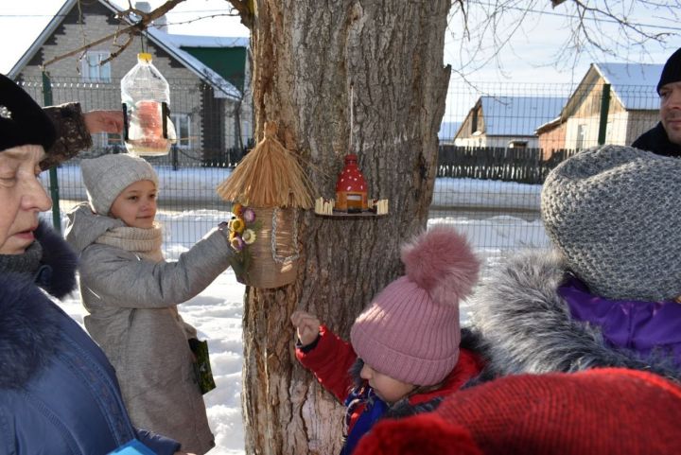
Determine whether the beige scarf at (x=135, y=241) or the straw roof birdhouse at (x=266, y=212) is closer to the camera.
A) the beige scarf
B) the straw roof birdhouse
B) the straw roof birdhouse
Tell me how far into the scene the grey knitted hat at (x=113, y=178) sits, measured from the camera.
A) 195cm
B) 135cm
A) 195cm
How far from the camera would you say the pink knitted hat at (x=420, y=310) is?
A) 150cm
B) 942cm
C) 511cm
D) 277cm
A) 150cm
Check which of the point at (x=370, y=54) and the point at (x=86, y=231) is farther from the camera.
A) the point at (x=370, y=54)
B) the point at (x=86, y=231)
B) the point at (x=86, y=231)
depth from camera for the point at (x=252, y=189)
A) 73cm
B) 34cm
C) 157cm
C) 157cm
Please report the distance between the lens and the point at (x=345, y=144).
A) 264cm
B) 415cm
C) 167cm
C) 167cm
